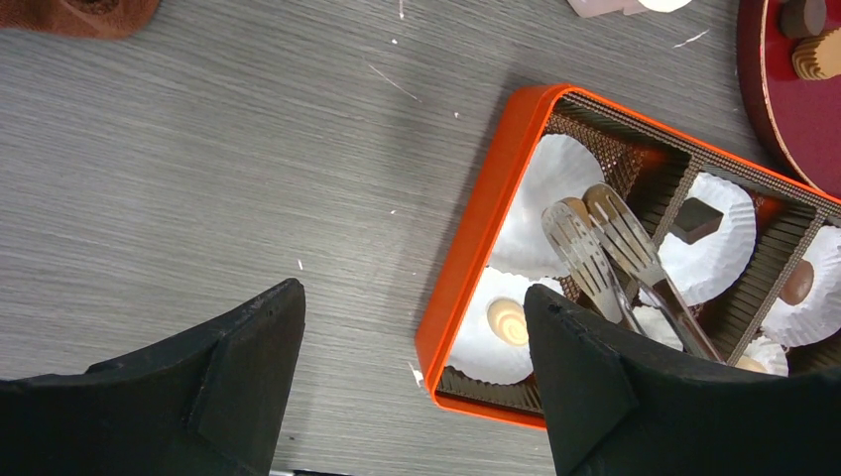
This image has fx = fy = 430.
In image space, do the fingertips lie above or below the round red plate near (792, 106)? below
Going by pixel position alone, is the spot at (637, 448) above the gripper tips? no
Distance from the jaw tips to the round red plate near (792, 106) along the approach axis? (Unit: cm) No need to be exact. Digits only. 18
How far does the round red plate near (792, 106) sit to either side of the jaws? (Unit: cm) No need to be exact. right by 26
